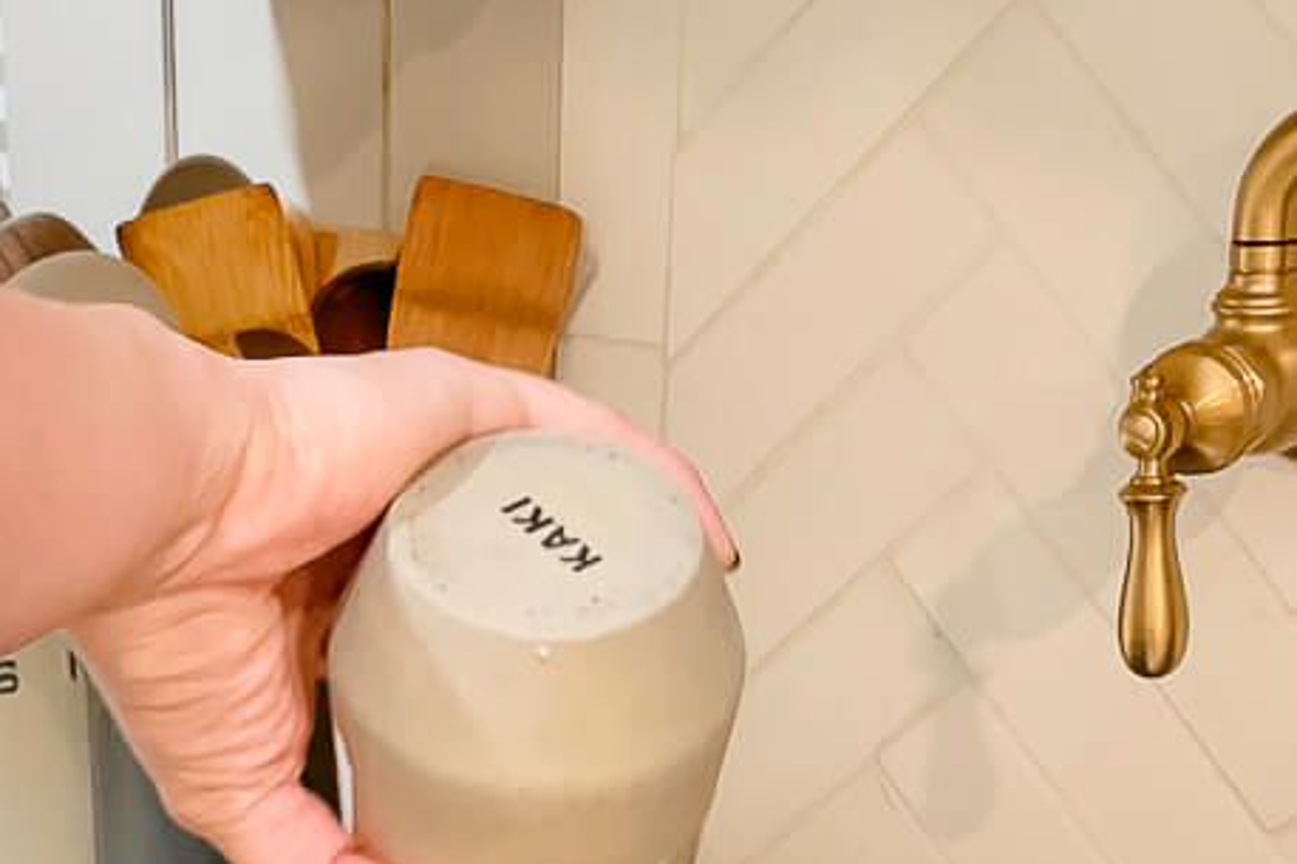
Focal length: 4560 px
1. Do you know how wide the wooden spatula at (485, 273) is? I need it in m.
about 0.06 m
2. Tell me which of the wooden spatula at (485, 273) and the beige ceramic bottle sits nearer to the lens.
the beige ceramic bottle
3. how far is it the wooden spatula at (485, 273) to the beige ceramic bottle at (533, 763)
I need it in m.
about 0.52 m
